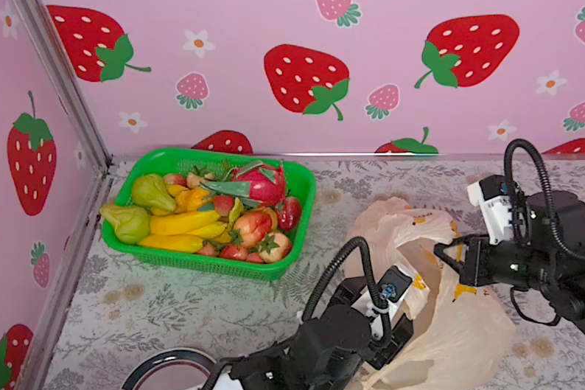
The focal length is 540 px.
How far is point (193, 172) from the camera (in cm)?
110.5
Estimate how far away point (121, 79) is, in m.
1.113
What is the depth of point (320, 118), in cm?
118.7
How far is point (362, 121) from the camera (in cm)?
120.3
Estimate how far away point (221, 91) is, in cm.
115.0
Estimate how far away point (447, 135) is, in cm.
123.9
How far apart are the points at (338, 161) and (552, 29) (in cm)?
51.5
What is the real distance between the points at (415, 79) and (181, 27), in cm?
47.8
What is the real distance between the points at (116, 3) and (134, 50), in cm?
10.9
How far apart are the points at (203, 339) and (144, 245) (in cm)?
21.1
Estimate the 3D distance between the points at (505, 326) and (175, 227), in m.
0.607
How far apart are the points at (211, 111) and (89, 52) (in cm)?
26.4
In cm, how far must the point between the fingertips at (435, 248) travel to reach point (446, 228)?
5.0
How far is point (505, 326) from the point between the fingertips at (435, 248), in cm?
16.8
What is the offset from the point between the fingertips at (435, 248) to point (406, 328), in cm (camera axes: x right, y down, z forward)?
-6.2, 9.0, -12.9
